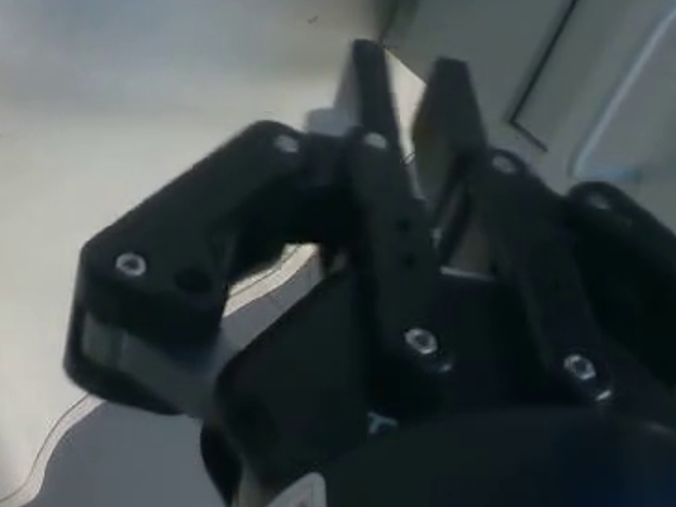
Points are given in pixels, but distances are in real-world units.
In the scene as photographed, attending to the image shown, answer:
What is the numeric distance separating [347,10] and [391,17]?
3.9 cm

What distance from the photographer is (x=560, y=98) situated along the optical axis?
0.57m

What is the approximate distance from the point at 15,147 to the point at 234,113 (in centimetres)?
13.3

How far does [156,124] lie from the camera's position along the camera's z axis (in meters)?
0.56

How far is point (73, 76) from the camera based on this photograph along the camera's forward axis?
0.49 m

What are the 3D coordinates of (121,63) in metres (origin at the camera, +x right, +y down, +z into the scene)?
(-0.099, -0.087, 0.511)

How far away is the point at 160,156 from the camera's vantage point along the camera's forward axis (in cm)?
57.8

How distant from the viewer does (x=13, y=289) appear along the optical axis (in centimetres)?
57.0

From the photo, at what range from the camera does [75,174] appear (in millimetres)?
542

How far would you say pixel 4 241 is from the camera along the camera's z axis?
54.0 centimetres

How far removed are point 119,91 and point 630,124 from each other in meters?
0.26

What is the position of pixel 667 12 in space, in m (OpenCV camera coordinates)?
(0.091, -0.067, 0.322)

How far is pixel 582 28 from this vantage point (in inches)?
21.58

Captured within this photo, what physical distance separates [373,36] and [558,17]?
0.12 meters

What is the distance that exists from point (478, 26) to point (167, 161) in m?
0.17

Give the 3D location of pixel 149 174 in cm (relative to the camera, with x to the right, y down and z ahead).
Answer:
(-9.9, -4.1, 58.2)

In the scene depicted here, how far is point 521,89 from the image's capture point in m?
0.58
